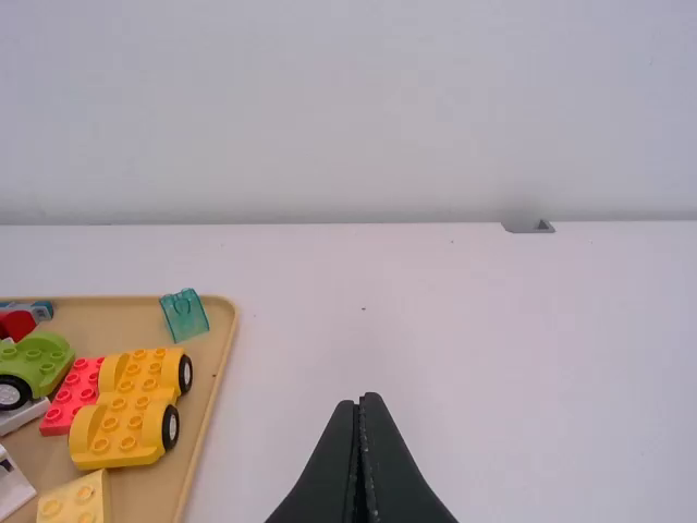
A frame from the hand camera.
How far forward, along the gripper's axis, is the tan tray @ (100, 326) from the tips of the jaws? 251 mm
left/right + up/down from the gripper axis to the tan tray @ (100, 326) left: 235 mm; down: 146 mm
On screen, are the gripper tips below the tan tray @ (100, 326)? yes
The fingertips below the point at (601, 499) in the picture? no
